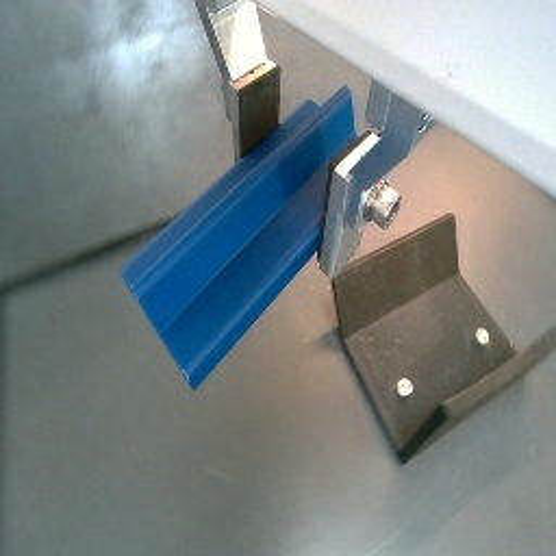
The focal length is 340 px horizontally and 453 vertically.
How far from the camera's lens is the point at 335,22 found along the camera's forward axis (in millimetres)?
78

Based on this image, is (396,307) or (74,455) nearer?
(74,455)

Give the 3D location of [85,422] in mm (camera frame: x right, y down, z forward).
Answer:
(-132, 76, 239)

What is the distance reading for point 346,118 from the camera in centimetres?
15.0

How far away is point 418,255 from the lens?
277 millimetres

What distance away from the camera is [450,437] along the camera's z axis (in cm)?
23.9

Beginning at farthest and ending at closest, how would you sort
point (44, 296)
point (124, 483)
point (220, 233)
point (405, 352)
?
point (44, 296) → point (405, 352) → point (124, 483) → point (220, 233)

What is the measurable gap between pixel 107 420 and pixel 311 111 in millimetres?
208

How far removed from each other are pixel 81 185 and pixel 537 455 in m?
0.39

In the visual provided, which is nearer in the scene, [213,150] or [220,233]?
[220,233]

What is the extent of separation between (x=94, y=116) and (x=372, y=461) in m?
0.30

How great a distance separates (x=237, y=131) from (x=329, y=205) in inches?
1.96

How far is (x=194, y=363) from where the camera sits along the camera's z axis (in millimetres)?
113

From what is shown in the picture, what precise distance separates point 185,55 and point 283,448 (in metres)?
0.27

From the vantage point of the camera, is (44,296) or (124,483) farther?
(44,296)

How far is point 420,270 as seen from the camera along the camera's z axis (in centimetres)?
28.0

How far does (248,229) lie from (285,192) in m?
0.02

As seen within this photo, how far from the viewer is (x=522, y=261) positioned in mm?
311

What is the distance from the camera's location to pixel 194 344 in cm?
11.5

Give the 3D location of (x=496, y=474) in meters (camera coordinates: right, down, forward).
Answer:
(0.153, 0.099, 0.229)

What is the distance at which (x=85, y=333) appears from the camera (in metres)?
0.27

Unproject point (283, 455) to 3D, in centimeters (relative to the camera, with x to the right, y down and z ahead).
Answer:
(0.8, 9.0, 23.2)

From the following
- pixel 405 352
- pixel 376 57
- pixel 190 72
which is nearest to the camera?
pixel 376 57
